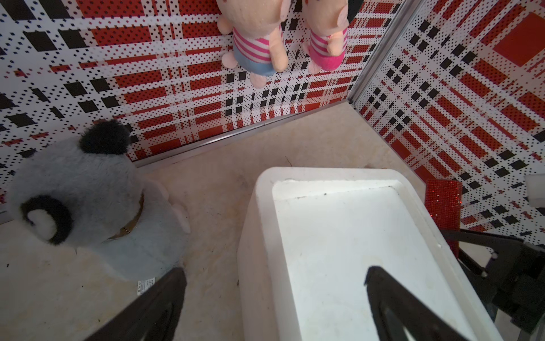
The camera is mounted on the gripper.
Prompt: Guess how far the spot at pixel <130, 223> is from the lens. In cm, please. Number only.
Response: 25.8

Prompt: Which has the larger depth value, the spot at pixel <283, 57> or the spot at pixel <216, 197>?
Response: spot at pixel <216, 197>

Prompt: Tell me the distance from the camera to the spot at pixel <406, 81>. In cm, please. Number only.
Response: 61.5

